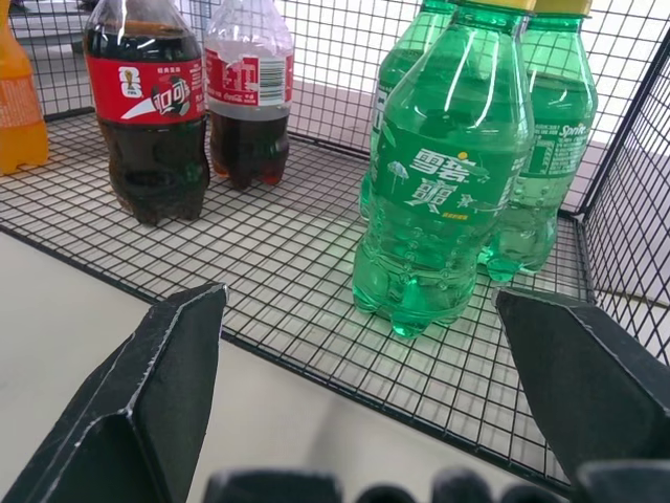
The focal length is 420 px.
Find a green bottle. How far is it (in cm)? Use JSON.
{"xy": [456, 133], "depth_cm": 15.8}
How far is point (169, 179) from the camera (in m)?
0.263
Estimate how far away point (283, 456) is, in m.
0.157
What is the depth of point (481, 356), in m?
0.214
